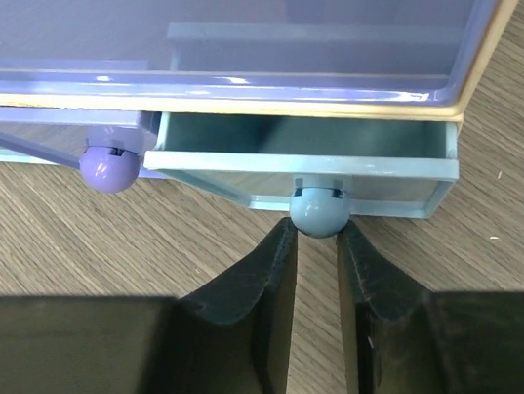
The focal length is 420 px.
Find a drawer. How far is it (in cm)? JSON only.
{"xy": [252, 157], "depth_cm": 10.4}
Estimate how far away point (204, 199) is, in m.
0.182
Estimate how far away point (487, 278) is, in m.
0.158
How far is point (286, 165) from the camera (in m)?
0.103
